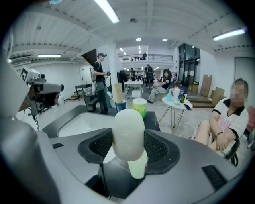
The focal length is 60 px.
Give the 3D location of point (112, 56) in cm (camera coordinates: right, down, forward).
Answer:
(-67.8, -185.1, 214.9)

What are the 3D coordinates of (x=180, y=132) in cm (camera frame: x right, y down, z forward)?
(117.2, 72.2, 101.0)

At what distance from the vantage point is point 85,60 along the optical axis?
12.594ft

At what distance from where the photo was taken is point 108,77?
9.871 ft

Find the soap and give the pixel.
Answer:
[128,129]

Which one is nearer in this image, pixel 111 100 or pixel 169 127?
pixel 169 127

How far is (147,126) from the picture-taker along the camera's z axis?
31.2 cm

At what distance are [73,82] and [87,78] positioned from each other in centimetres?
147.4

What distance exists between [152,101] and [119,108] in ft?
6.84

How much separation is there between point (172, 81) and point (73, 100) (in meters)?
6.49

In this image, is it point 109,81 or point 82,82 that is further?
point 82,82

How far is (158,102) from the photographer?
2.34 meters

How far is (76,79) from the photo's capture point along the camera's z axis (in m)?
3.93

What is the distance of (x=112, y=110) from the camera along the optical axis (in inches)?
18.99

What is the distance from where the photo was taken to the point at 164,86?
6.179 feet

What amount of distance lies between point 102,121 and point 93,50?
4.12 metres

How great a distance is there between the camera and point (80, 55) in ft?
8.55

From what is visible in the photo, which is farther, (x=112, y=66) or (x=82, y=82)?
(x=82, y=82)
